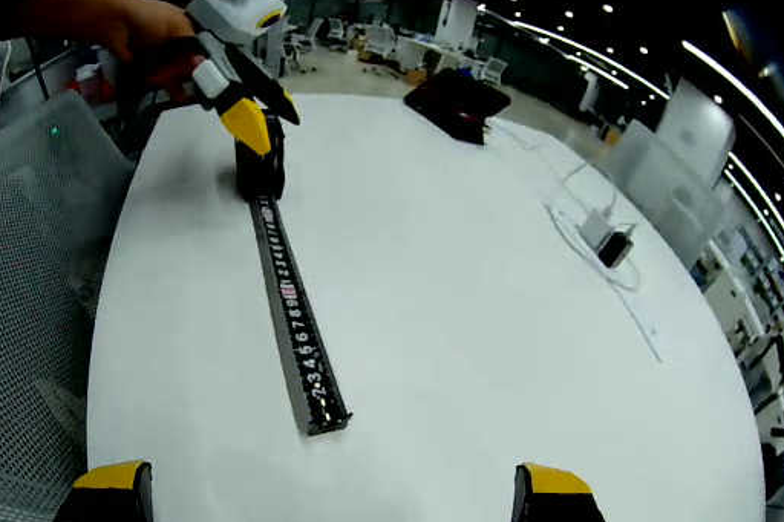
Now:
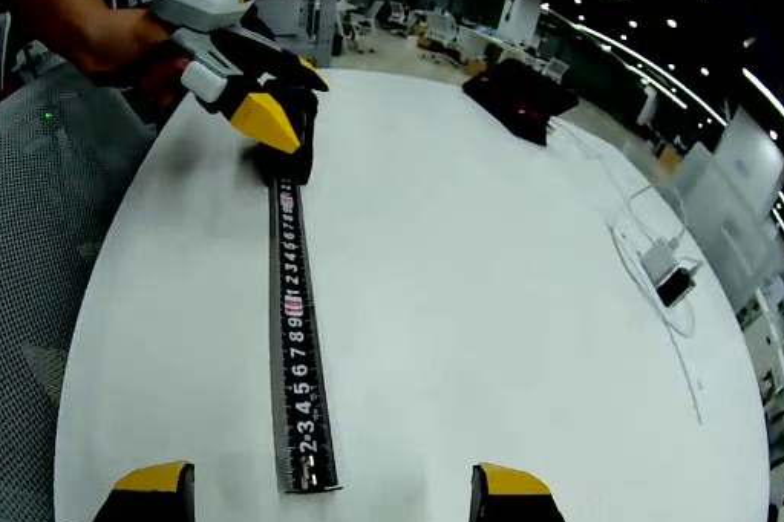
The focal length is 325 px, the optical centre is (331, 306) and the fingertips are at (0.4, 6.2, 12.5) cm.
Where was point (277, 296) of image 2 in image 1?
[275, 288]
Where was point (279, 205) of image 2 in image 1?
[261, 215]
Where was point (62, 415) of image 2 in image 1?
[89, 429]
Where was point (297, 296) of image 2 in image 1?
[290, 284]
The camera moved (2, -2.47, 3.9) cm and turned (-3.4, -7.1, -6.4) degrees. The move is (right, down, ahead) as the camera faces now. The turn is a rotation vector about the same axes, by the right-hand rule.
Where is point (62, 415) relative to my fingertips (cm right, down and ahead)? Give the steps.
Match in image 1: (89, 429)
Lens distortion: too large to triangulate
Estimated depth ≈ 13.8 cm
Right of the camera ≈ -16.3 cm
Down from the camera ≈ 6.6 cm
Offset = (right, down, depth) - fingertips = (-16.3, 6.6, 13.8) - (0.4, 6.2, 12.5) = (-16.7, 0.4, 1.3) cm
Between the fingers? no
